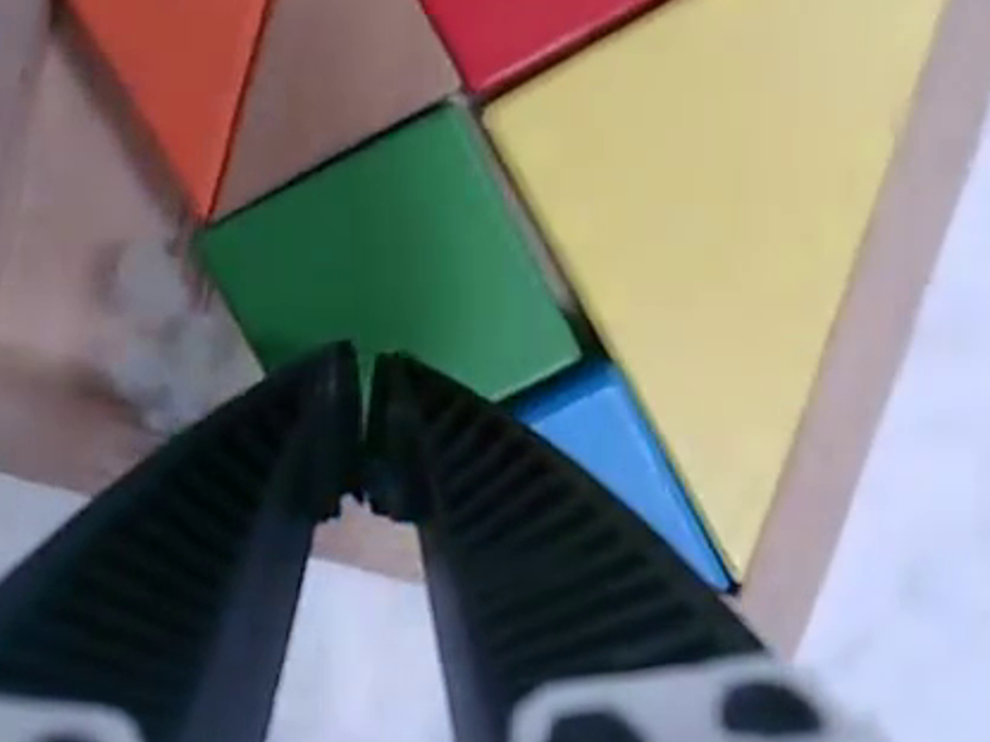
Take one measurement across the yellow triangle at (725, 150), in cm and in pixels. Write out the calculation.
Actual span ≈ 4.3 cm
Edges: (533, 81), (876, 204)
Span in pixels = √((876 - 533)² + (204 - 81)²) = 364 px
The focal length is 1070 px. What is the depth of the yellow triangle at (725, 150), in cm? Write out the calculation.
Depth = focal length × actual span / span in pixels = 1070 × 4.3 / 364 = 12.6 cm
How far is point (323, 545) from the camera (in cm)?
13.3
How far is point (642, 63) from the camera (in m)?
0.122
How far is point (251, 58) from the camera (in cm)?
12.2
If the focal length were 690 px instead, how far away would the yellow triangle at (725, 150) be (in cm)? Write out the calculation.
Depth = focal length × actual span / span in pixels = 690 × 4.3 / 364 = 8.2 cm
